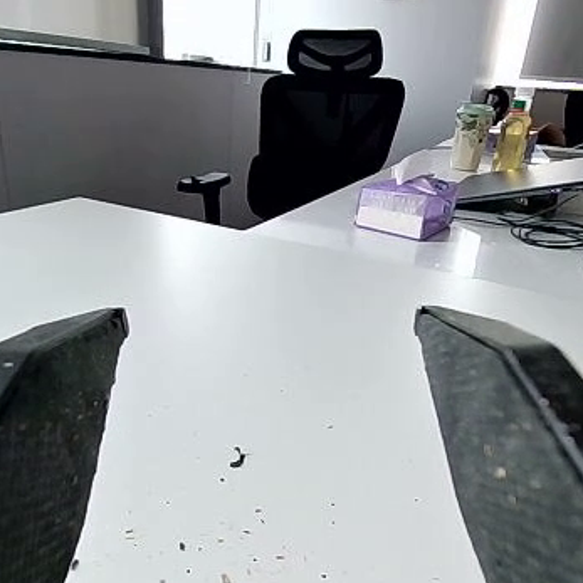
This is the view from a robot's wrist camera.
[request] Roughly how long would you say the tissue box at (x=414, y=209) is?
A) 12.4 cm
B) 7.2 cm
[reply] A
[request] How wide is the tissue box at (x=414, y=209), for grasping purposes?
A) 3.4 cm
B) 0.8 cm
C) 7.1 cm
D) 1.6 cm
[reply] C
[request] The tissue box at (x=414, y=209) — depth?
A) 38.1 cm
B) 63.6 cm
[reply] B
